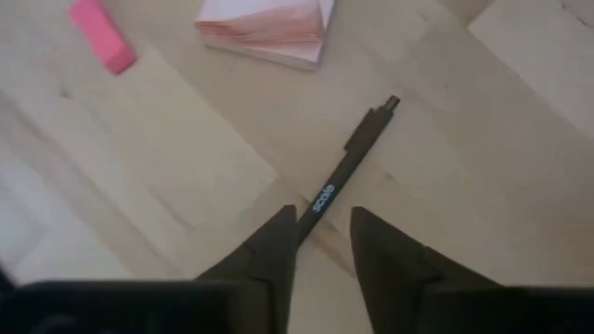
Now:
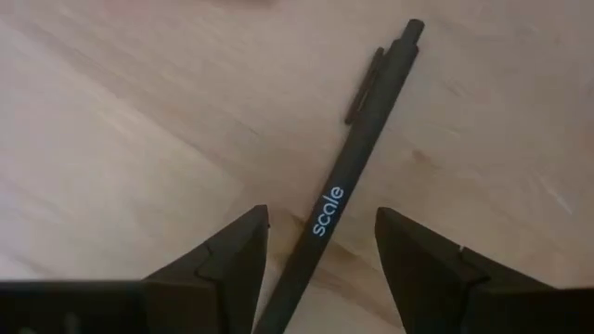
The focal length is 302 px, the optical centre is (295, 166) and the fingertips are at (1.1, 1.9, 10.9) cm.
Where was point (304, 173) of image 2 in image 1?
[316, 173]
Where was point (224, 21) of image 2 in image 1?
[283, 80]
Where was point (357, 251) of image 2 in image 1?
[339, 228]
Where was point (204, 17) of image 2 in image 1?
[272, 76]
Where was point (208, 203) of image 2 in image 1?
[256, 181]
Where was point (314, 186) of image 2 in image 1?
[319, 182]
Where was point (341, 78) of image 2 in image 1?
[346, 122]
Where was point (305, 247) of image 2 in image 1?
[307, 217]
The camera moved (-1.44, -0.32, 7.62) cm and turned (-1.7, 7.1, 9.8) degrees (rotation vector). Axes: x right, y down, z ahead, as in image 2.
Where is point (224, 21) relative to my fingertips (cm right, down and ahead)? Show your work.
In image 1: (283, 80)
Lens distortion: small
Corrected for the turn = (283, 80) rotated by (1.7, -7.1, -9.8) degrees = (229, 75)
Disparity in y = 75 - 21 = 54 px
Pixels from centre = 75 - 166 = -91 px
Depth = (focal length * move down - pixels from centre * move ahead) / disparity = (302 * (-0.32) - (-91) * 7.62) / 54 = (-96.64 - (-693.42)) / 54 = 596.78 / 54 = 11.1 cm
Right of the camera = (x - centre x) * depth / focal length = (224 - 295) * 11.1 / 302 = -2.6 cm
Down from the camera = (y - centre y) * depth / focal length = (21 - 166) * 11.1 / 302 = -5.3 cm
From the fingertips = (right, down, depth) - fingertips = (-2.6, -5.3, 11.1) - (1.1, 1.9, 10.9) = (-3.7, -7.2, 0.2) cm
Is that point where the fingertips would close? no
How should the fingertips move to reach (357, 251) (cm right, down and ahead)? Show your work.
In image 1: (339, 228)
Lens distortion: small
Corrected for the turn = (339, 228) rotated by (1.7, -7.1, -9.8) degrees = (310, 213)
Disparity in x = 310 - 357 = -47 px
Pixels from centre = 310 - 295 = 15 px
Depth = (focal length * move right - pixels from centre * move ahead) / disparity = (302 * (-1.44) - 15 * 7.62) / (-47) = (-434.88 - 114.3) / (-47) = -549.18 / (-47) = 11.7 cm
Right of the camera = (x - centre x) * depth / focal length = (357 - 295) * 11.7 / 302 = 2.4 cm
Down from the camera = (y - centre y) * depth / focal length = (251 - 166) * 11.7 / 302 = 3.3 cm
From the fingertips = (right, down, depth) - fingertips = (2.4, 3.3, 11.7) - (1.1, 1.9, 10.9) = (1.3, 1.4, 0.8) cm
Is that point where the fingertips would close? maybe
